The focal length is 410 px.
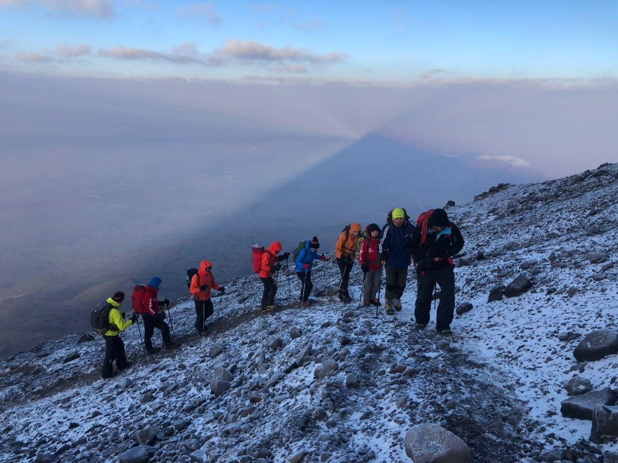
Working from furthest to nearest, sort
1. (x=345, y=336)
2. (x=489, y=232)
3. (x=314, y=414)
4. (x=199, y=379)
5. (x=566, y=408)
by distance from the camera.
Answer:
(x=489, y=232) > (x=199, y=379) > (x=345, y=336) > (x=314, y=414) > (x=566, y=408)

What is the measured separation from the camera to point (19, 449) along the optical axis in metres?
9.34

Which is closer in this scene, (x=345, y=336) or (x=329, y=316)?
(x=345, y=336)

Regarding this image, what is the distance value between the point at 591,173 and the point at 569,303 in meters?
17.0

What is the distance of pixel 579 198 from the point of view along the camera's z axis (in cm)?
1722

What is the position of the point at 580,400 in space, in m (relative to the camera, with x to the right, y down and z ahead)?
(3.57, 2.21, 5.36)

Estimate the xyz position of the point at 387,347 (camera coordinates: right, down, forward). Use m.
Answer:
(1.54, 2.28, 8.07)

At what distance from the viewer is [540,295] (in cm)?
905

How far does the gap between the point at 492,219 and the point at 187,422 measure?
694 inches

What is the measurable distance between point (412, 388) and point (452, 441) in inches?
64.3

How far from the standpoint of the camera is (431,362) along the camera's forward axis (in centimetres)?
732

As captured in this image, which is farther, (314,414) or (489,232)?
(489,232)

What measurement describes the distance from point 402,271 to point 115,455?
7332mm

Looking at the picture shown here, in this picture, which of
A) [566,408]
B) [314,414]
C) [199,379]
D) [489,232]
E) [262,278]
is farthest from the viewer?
[489,232]

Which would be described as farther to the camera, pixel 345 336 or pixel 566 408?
pixel 345 336

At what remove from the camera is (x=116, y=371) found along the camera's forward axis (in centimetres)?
1289

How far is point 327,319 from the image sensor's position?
1028cm

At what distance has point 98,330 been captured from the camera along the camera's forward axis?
40.3 feet

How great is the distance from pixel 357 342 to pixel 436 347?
1.55 metres

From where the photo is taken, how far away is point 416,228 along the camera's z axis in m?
8.61

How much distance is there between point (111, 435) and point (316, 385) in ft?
16.1

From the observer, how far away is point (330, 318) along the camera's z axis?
10250 mm

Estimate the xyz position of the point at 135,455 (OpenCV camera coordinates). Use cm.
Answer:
(-312, 404, 735)
